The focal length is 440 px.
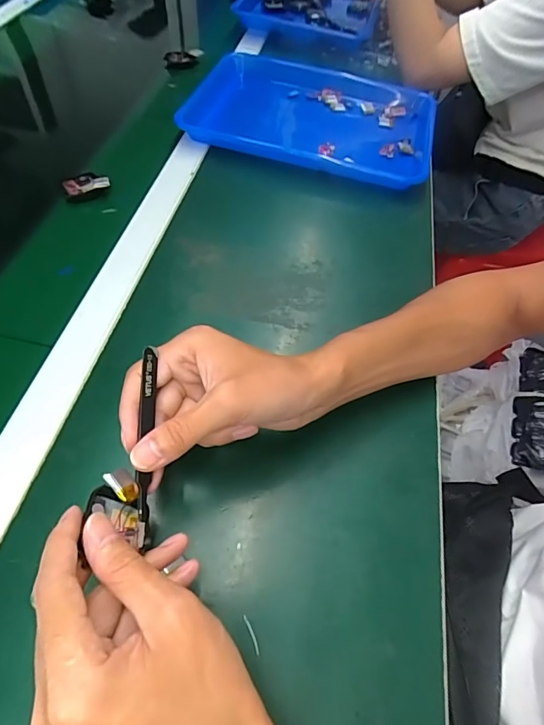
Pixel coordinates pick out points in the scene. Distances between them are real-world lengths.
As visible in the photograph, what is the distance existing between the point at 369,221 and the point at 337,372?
302 millimetres

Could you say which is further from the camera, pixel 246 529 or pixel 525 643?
pixel 525 643

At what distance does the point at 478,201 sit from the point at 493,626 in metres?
0.76

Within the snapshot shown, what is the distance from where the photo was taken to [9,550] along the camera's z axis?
29.1 cm

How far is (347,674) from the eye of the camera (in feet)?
0.88

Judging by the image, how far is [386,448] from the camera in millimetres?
351

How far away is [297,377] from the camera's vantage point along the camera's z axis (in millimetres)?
286

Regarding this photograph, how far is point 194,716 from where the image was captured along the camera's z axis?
0.18 metres

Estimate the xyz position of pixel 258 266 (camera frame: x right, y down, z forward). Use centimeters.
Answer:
(-1.4, -10.1, 46.2)

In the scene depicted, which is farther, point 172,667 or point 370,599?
point 370,599

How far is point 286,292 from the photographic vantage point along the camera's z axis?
0.45 m

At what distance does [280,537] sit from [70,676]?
0.16 metres

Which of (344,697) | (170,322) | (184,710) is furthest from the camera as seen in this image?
(170,322)

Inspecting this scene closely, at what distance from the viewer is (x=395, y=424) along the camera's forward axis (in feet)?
1.18

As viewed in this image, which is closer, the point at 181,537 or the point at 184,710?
the point at 184,710

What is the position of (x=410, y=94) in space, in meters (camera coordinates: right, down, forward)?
(0.208, -0.402, 0.656)

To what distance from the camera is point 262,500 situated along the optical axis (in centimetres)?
32.3

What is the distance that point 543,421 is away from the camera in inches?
29.27

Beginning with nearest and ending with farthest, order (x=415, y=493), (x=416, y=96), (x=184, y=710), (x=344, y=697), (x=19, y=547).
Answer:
(x=184, y=710)
(x=344, y=697)
(x=19, y=547)
(x=415, y=493)
(x=416, y=96)

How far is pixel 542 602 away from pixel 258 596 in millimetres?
260

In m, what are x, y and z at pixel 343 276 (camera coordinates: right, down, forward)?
(0.077, -0.092, 0.470)

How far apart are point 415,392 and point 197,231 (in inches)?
11.40

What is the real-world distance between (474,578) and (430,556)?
106 millimetres
